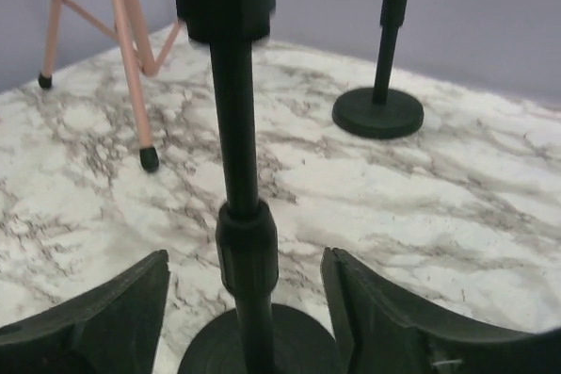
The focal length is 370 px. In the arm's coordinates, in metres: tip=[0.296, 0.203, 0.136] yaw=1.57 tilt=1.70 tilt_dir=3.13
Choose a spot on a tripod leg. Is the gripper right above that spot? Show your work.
Tripod leg: pixel (150, 161)
Spot straight below the gripper: (248, 259)
Error right in the image ≈ -0.122 m
Error up in the image ≈ 0.237 m
Image right, in the arm's axes = (cos(yaw), sin(yaw)) = (cos(1.57), sin(1.57)) = (0.001, 1.000)
Image up, in the arm's axes = (-sin(yaw), cos(yaw)) = (-1.000, 0.001)
Move = error right · image right + error up · image up = -0.122 · (0.001, 1.000) + 0.237 · (-1.000, 0.001) = (-0.237, -0.122) m
New position = tip + move = (0.296, 0.203) + (-0.237, -0.122) = (0.059, 0.081) m
Length of the move = √((-0.237)² + (-0.122)²) = 0.267 m
Lined up (within 0.02 m)? 0.267 ≥ 0.02, so no
